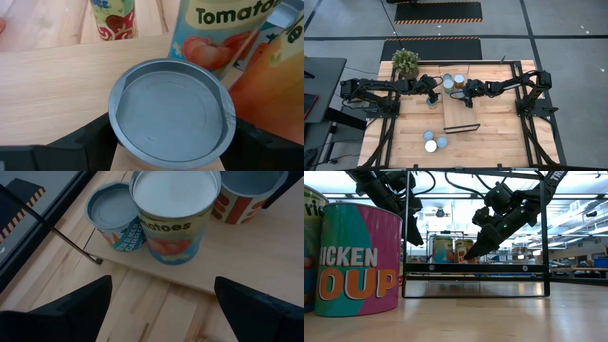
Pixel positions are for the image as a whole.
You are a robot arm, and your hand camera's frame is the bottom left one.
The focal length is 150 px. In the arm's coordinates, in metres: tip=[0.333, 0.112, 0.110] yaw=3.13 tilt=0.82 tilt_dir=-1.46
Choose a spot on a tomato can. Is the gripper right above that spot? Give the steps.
Tomato can: at (175, 216)
Going straight down, the gripper lands at: (171, 308)
Error right in the image ≈ 0.008 m
Error up in the image ≈ 0.040 m
Image right, in the arm's axes = (cos(yaw), sin(yaw)) = (cos(3.13), sin(3.13)) = (-1.000, 0.012)
Image up, in the arm's axes = (-sin(yaw), cos(yaw)) = (-0.012, -1.000)
Move = error right × image right + error up × image up = 0.008 × (-1.000, 0.012) + 0.040 × (-0.012, -1.000) = (-0.008, -0.040) m
Goal = tip + move = (0.333, 0.112) + (-0.008, -0.040) = (0.325, 0.072) m
Distance to move = √((-0.008)² + (-0.040)²) = 0.041 m
Lined up (within 0.02 m)? 0.041 ≥ 0.02, so no
